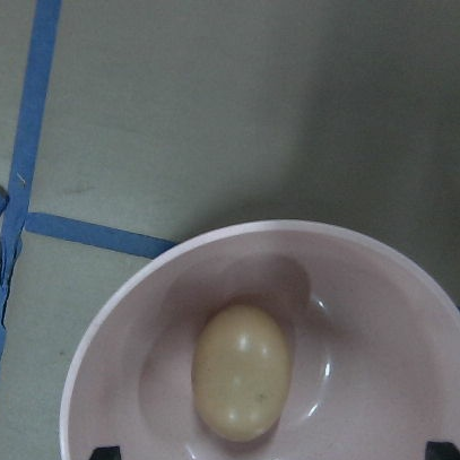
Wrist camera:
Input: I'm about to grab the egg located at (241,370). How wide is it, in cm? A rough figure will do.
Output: 4 cm.
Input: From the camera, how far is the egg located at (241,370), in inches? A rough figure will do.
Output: 8 in.
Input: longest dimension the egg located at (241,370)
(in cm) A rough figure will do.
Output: 6 cm.
